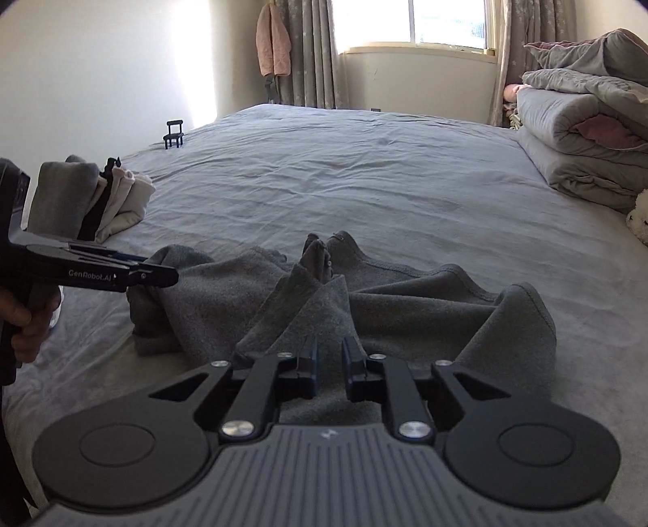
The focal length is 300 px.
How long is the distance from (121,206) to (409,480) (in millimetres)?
571

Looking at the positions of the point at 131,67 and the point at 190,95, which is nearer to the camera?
the point at 131,67

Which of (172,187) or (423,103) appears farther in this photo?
(423,103)

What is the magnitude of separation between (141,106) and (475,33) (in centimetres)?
261.6

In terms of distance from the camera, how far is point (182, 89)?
1734mm

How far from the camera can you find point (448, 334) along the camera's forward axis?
22.2 cm

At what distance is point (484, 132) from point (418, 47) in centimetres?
151.3

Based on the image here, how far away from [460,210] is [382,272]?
21.7cm

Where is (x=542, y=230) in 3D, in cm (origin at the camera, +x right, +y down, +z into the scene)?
(33.6, -6.0, 37.7)

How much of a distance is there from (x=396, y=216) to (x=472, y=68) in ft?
7.451

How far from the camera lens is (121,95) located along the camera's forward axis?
1333mm

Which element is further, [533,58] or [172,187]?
[533,58]

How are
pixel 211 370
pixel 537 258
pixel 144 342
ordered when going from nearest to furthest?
pixel 211 370 < pixel 144 342 < pixel 537 258

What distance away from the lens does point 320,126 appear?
106.9 cm

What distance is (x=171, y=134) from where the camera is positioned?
1.033m

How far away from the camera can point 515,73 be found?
1541 mm

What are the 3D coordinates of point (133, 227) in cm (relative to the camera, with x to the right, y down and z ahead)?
(-33.7, -7.2, 44.7)

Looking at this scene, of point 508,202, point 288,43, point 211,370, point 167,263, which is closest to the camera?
point 211,370

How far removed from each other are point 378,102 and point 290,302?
8.523 ft

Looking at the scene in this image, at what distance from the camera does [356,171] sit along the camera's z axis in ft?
1.963

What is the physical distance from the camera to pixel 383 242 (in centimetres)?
36.6

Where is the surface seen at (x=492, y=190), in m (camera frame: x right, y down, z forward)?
(0.317, -0.150, 0.500)

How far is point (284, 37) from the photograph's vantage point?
2011 millimetres
